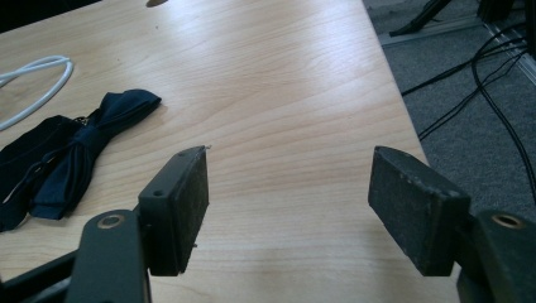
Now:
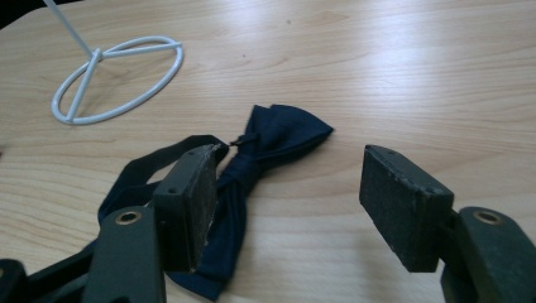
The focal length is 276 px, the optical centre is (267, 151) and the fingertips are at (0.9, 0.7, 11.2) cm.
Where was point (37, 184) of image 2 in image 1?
out of view
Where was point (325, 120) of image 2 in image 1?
[156, 94]
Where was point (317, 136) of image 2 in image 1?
[145, 102]
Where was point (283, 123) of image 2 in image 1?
[125, 99]
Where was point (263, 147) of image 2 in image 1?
[105, 116]
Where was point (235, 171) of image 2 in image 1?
[79, 136]
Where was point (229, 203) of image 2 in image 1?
[69, 160]
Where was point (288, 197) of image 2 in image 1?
[124, 149]
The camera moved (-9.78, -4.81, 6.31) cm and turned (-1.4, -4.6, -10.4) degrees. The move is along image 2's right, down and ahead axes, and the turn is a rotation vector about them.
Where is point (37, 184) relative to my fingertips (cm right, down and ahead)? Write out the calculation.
Match in image 1: out of view, so can't triangulate
Depth by eye ≈ 20.0 cm
Right of the camera ≈ -16.9 cm
Down from the camera ≈ 2.5 cm
From the fingertips = (right, down, depth) − fingertips = (-16.9, 2.5, 20.0) − (0.9, 0.7, 11.2) = (-17.8, 1.8, 8.8) cm
Is that point where the fingertips would close? no
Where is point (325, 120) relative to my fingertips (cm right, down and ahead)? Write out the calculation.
Match in image 1: (156, 94)
Lens distortion: small
Corrected for the turn = (156, 94) rotated by (1.4, 4.6, 10.4) degrees = (193, 72)
Parallax in x = 193 − 325 = -132 px
Pixels from centre = 193 − 267 = -74 px
Depth = (focal length × move right − pixels from centre × move ahead) ÷ parallax = (276 × (-9.78) − (-74) × 6.31) ÷ (-132) = (-2699.28 − (-466.94)) ÷ (-132) = -2232.34 ÷ (-132) = 16.9 cm
Right of the camera = (x − centre x) × depth ÷ focal length = (325 − 267) × 16.9 ÷ 276 = 3.6 cm
Down from the camera = (y − centre y) × depth ÷ focal length = (120 − 151) × 16.9 ÷ 276 = -1.9 cm
From the fingertips = (right, down, depth) − fingertips = (3.6, -1.9, 16.9) − (0.9, 0.7, 11.2) = (2.7, -2.6, 5.7) cm
Is that point where the fingertips would close? no
